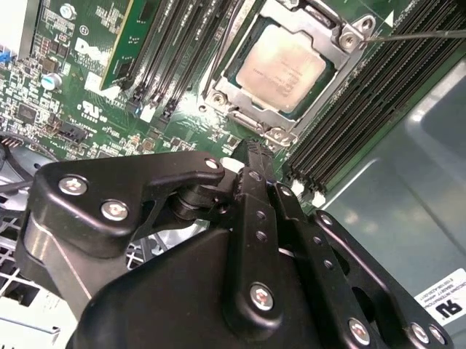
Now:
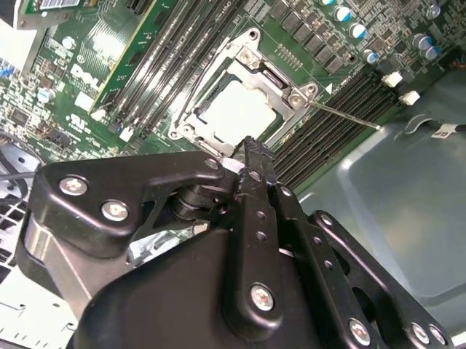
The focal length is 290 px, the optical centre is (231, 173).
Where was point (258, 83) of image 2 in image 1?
[300, 24]
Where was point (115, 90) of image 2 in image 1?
[128, 59]
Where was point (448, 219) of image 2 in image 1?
out of view
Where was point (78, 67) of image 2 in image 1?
[82, 42]
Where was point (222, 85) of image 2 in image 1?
[255, 34]
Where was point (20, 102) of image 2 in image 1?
[24, 95]
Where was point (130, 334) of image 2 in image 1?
on the gripper
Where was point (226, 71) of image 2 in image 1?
[259, 14]
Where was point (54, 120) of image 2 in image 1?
[65, 111]
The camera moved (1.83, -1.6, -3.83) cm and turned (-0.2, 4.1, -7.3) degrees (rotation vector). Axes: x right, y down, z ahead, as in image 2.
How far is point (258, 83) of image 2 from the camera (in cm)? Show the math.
In image 1: (300, 24)
Lens distortion: small
Corrected for the turn = (300, 24) rotated by (0.2, -4.1, 7.3) degrees = (297, 34)
Shift in y = 34 - 83 = -49 px
Pixels from centre = 34 - 173 = -139 px
Depth = (focal length · move down - pixels from centre · move ahead) / shift = (290 · (-1.6) - (-139) · (-3.83)) / (-49) = (-464 - 532.37) / (-49) = -996.37 / (-49) = 20.3 cm
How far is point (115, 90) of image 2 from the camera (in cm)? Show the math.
In image 1: (128, 59)
Lens distortion: small
Corrected for the turn = (128, 59) rotated by (0.2, -4.1, 7.3) degrees = (120, 41)
Shift in y = 41 - 90 = -49 px
Pixels from centre = 41 - 173 = -132 px
Depth = (focal length · move down - pixels from centre · move ahead) / shift = (290 · (-1.6) - (-132) · (-3.83)) / (-49) = (-464 - 505.56) / (-49) = -969.56 / (-49) = 19.8 cm
